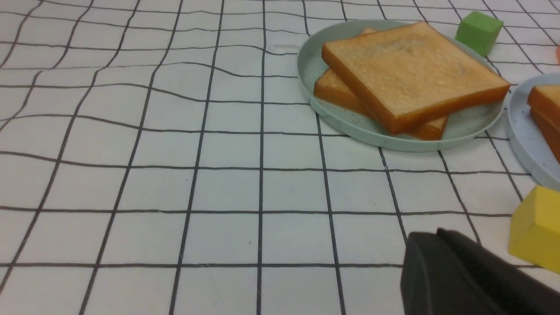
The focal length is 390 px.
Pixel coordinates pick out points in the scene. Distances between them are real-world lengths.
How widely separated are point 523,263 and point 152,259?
0.774ft

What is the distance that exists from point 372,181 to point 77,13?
0.36 metres

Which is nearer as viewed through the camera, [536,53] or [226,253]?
[226,253]

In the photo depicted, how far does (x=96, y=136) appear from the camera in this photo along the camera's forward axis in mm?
307

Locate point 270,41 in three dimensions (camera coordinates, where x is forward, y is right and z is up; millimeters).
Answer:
(415, -13, 127)

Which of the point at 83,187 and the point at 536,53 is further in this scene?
the point at 536,53

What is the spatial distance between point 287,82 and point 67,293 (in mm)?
246

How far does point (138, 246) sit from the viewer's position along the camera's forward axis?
0.25 metres

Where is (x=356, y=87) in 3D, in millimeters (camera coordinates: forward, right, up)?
(327, 61, 62)

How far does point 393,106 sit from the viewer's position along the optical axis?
30.3 cm

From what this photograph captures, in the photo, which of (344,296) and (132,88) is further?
(132,88)

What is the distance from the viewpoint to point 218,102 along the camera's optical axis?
0.35 metres

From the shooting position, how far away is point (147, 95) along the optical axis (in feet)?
1.12

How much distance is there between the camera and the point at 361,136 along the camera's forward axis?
12.48 inches

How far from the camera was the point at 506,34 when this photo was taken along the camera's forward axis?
0.46m

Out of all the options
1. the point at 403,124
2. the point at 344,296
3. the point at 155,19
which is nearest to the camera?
the point at 344,296

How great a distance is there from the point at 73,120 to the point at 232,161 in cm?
13.3

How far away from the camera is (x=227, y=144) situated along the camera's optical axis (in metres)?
0.31

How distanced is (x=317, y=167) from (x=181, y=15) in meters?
0.26

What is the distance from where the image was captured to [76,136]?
12.03 inches

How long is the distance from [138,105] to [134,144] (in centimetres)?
4.5

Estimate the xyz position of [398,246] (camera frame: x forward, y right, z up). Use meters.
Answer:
(0.260, 0.076, -0.055)

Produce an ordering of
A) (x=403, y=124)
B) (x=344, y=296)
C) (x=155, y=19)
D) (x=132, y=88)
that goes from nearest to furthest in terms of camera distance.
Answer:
(x=344, y=296) → (x=403, y=124) → (x=132, y=88) → (x=155, y=19)
